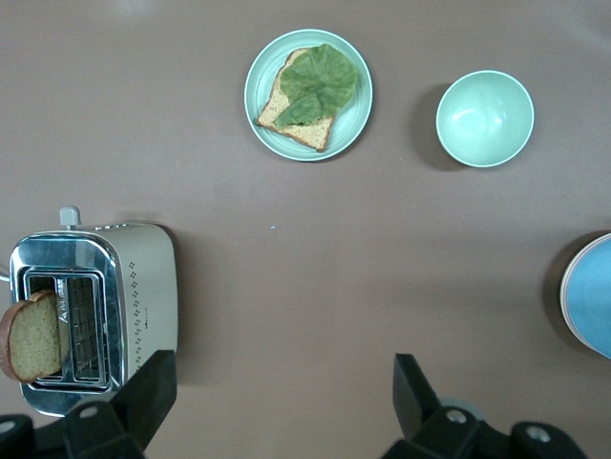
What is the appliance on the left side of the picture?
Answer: A toaster
Depth estimate for pixel (3, 192), please. In cm, please. Reply in plain English.
Answer: Close to 65.5 cm.
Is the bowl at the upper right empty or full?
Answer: Empty
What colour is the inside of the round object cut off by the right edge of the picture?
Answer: Blue
distance camera the toaster at pixel (96, 316)
In cm, please. Reply in plain English.
Answer: 47.5 cm, roughly.
Assess if pixel (115, 351) is at a larger distance from the camera than pixel (430, 257). Answer yes or no.
Answer: no
Can you tell how far pixel (96, 326) is from the camera? In cm, please. Reply in plain English.
Answer: It's 47.8 cm away.
